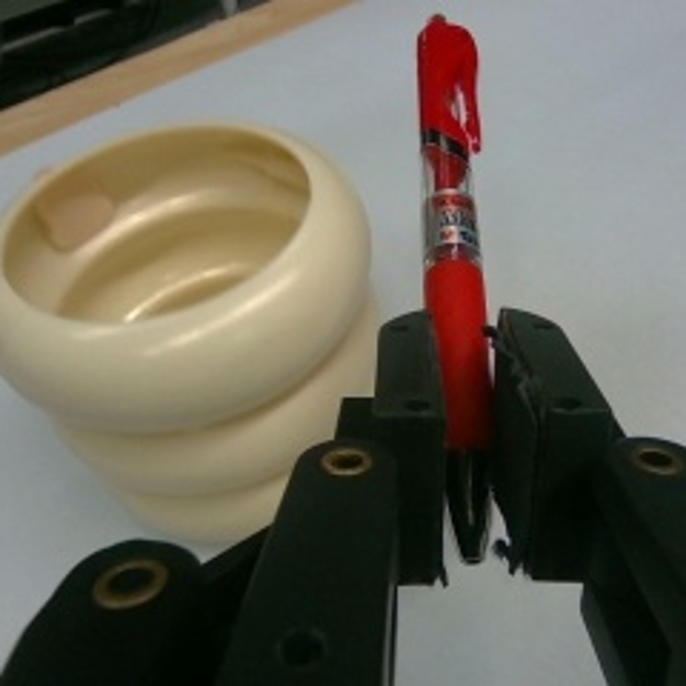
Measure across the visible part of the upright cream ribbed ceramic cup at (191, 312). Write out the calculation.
Real span ≈ 10.1 cm
Edge pixels: (66, 438), (337, 167)
Apparent span = √((337 − 66)² + (438 − 167)²) = 383 px
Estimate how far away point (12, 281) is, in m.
0.149
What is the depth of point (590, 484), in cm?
7.7
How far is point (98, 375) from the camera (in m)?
0.135
